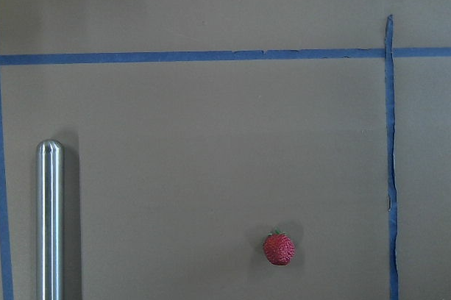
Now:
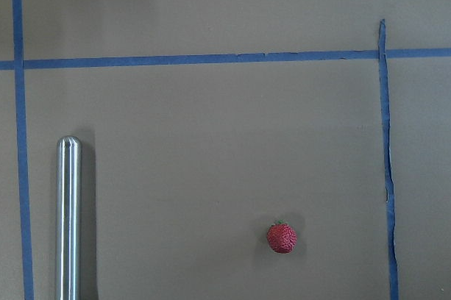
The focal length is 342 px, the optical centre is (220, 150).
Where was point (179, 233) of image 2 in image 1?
[169, 243]
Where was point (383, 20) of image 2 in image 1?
[391, 16]
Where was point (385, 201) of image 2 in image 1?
[388, 209]
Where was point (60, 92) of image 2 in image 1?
[40, 91]
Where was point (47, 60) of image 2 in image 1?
[25, 56]
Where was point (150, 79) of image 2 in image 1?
[139, 77]
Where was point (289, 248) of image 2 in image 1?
[287, 260]
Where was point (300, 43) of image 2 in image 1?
[301, 40]
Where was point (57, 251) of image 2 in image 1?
[38, 265]
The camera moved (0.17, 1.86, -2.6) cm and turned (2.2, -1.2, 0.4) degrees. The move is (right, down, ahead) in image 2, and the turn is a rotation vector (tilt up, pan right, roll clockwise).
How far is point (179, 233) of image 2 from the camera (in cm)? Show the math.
Same point in image 1: (169, 243)
Lens distortion: small
With the camera's turn undone = (169, 243) rotated by (-2.2, 1.2, -0.4) degrees = (176, 257)
Parallax in y = 257 - 233 = 24 px
Pixels from centre = 257 - 150 = 107 px
Depth = (focal length * move down - pixels from centre * move ahead) / parallax = (342 * 1.86 - 107 * (-2.6)) / 24 = (636.12 - (-278.2)) / 24 = 914.32 / 24 = 38.1 cm
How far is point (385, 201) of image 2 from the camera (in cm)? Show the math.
Same point in image 1: (388, 209)
Lens distortion: small
With the camera's turn undone = (388, 209) rotated by (-2.2, 1.2, -0.4) degrees = (399, 222)
Parallax in y = 222 - 201 = 21 px
Pixels from centre = 222 - 150 = 72 px
Depth = (focal length * move down - pixels from centre * move ahead) / parallax = (342 * 1.86 - 72 * (-2.6)) / 21 = (636.12 - (-187.2)) / 21 = 823.32 / 21 = 39.2 cm
